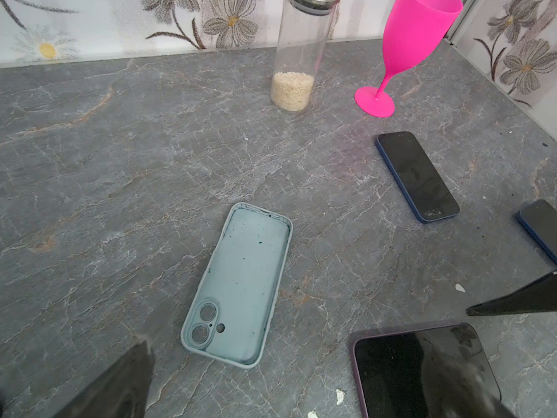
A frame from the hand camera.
Measured from the camera, the closer of point column 343, row 173 and point column 99, row 290 is point column 99, row 290.
Straight-line distance, point column 472, row 352 to point column 268, row 321: twenty-two centimetres.
From where the picture was taken, point column 268, row 321 is about twenty-seven centimetres away.
